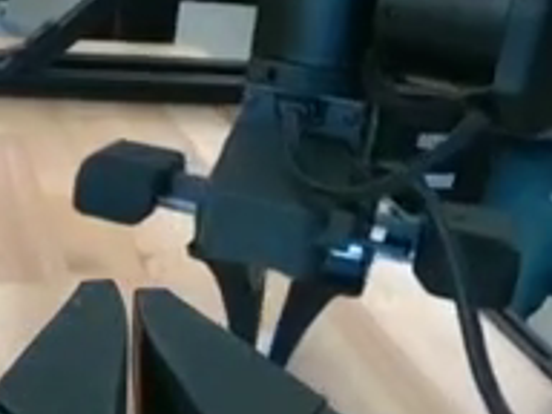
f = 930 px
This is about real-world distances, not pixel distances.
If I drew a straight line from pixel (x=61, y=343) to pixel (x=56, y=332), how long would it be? 0.3 centimeters
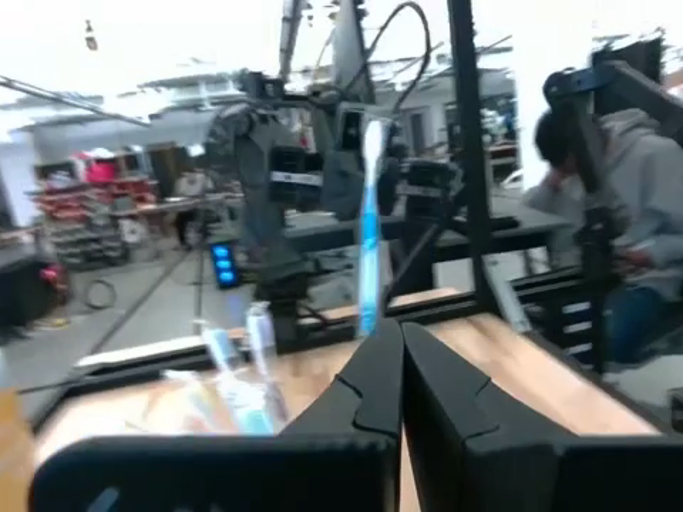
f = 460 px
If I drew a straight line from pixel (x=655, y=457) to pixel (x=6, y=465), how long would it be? 39.4 centimeters
